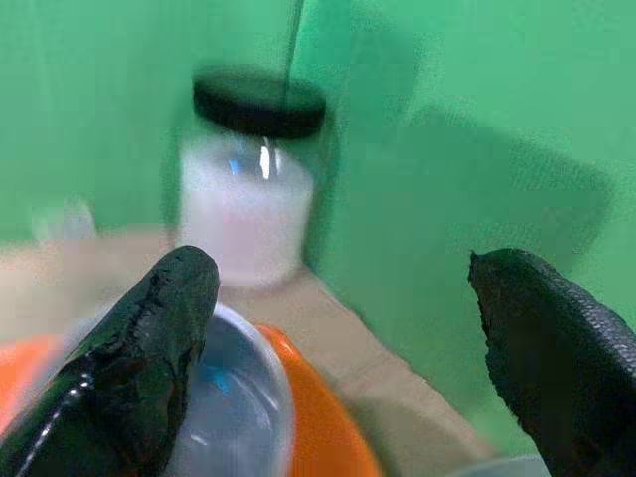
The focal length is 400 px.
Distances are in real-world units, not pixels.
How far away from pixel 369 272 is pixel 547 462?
21.5 centimetres

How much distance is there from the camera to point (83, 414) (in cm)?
5.5

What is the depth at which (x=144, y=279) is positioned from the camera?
77mm

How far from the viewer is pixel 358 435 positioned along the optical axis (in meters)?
0.186

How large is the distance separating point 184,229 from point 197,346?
0.719ft

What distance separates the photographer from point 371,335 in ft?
0.983

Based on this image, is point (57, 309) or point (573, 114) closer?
point (573, 114)

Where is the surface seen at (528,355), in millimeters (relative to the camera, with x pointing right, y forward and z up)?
(41, 78, -24)

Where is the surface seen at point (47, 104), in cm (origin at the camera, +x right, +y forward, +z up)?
(-18.4, 27.4, 8.8)

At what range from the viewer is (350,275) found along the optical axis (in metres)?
0.305

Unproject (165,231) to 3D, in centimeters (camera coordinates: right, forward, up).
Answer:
(-13.2, 35.0, 0.2)

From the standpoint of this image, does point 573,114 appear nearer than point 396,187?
Yes

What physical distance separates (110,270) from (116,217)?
0.187 ft

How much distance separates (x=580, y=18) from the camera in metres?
0.169

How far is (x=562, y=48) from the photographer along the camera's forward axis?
176mm

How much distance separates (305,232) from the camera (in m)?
0.332

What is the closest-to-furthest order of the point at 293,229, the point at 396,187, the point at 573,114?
the point at 573,114 → the point at 396,187 → the point at 293,229

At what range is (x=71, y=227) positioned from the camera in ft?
1.046

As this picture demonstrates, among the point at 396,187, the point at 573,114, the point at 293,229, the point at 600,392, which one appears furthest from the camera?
the point at 293,229

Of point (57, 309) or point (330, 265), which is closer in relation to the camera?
point (57, 309)

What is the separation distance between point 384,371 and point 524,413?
207 mm

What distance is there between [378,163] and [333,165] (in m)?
0.044

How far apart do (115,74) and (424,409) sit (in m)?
0.312
